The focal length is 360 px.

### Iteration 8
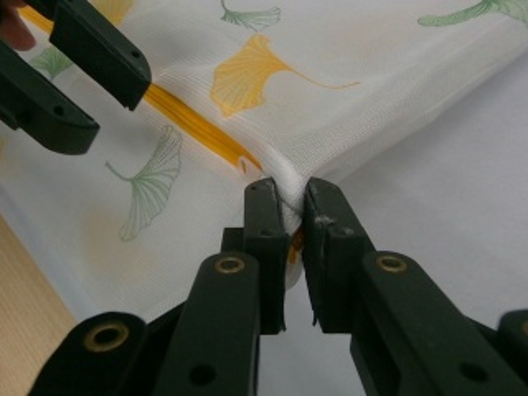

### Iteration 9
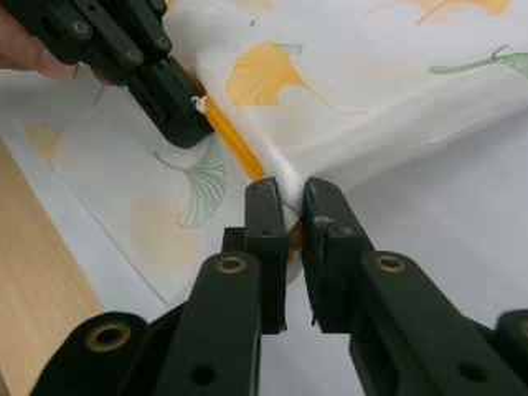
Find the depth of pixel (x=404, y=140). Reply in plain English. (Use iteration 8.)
17 centimetres from the camera.
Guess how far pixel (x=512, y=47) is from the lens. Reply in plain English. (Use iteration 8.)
Somewhere near 18 centimetres.
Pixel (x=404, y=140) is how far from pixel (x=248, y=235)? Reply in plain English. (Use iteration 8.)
13 centimetres or so.
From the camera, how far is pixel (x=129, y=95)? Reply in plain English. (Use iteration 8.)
Its depth is about 14 centimetres.
